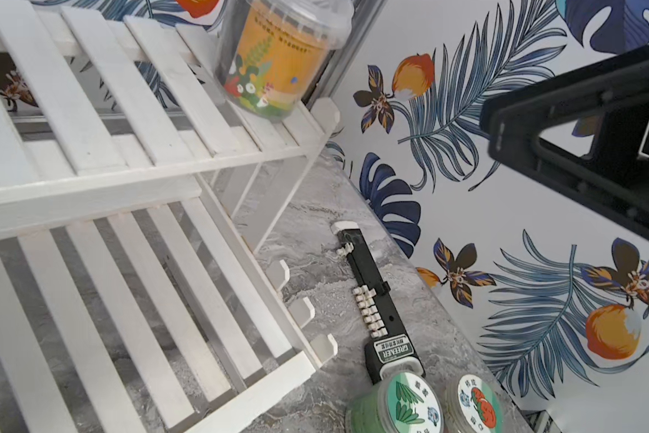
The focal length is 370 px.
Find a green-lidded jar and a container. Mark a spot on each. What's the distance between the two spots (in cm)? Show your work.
Green-lidded jar: at (394, 423), depth ≈ 39.7 cm
Container: at (287, 20), depth ≈ 18.1 cm
Gap across the image ≈ 28.6 cm
Depth gap = 39.7 - 18.1 = 21.6 cm
Straight-line distance = √(gap across the image² + depth gap²) = √(28.6² + 21.6²) = 35.8 cm
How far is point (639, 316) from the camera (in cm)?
54.6
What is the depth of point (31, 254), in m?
0.252
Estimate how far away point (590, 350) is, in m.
0.603
